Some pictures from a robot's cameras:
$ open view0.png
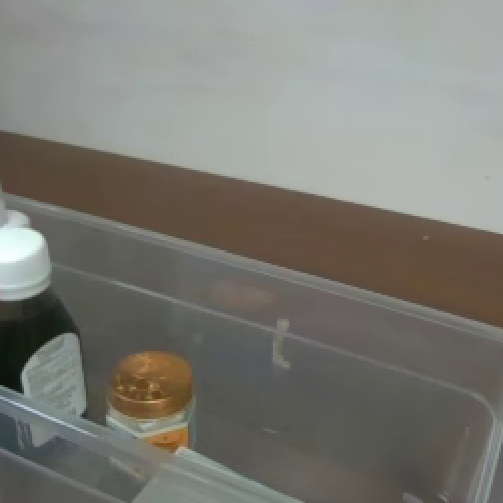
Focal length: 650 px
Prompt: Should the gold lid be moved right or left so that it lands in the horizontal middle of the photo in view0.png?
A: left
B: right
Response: B

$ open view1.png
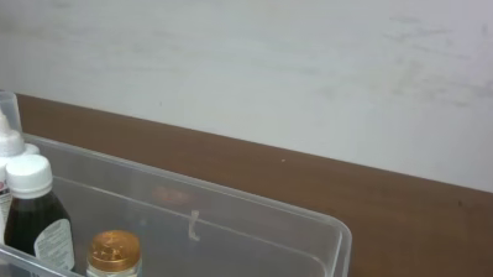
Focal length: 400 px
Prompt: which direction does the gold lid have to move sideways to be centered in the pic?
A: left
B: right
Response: B

